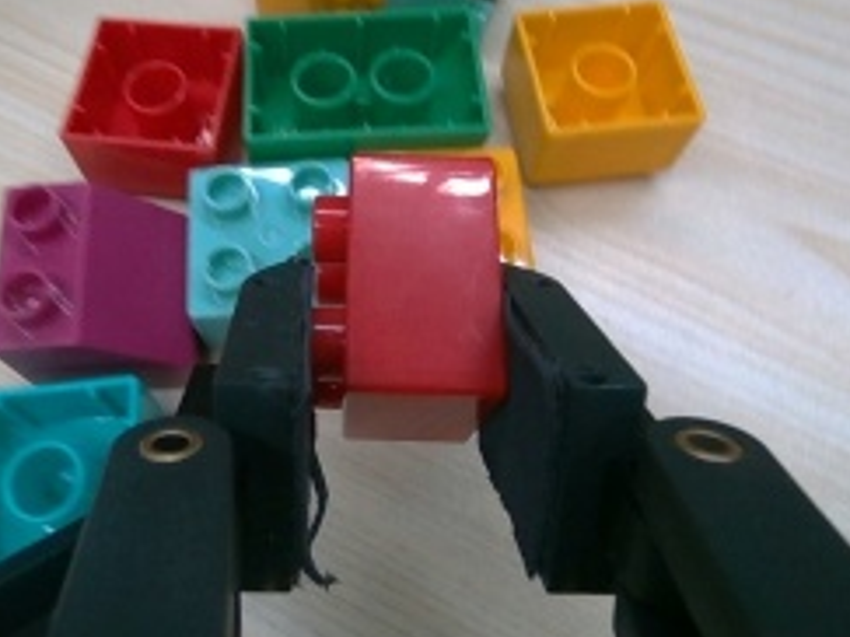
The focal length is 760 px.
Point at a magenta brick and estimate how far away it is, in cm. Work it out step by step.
Pixel: (89, 313)
Endpoints: (78, 182), (93, 370)
Apparent span = sqrt((93 - 78)^2 + (370 - 182)^2) = 189 px
Real span: about 3.4 cm
Distance = focal length * real span / apparent span = 760 * 3.4 / 189 = 13.7 cm
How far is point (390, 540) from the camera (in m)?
0.138
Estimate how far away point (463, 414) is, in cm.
8.5
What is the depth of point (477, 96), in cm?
15.0
